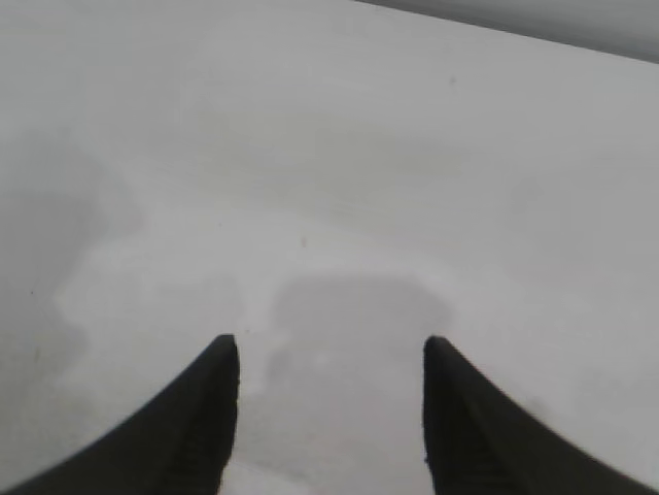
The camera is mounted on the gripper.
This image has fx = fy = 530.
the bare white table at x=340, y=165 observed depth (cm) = 27
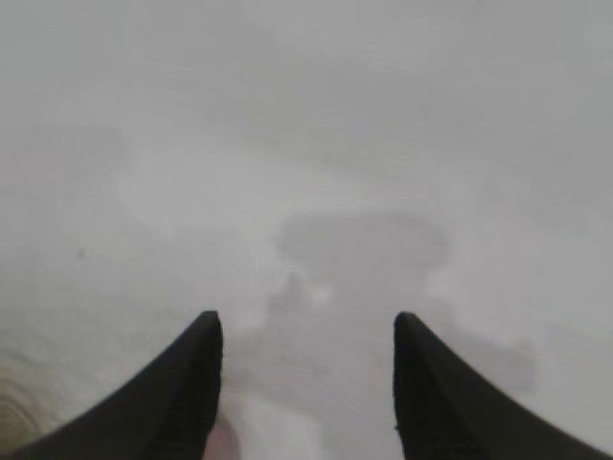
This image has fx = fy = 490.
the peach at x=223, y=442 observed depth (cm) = 22
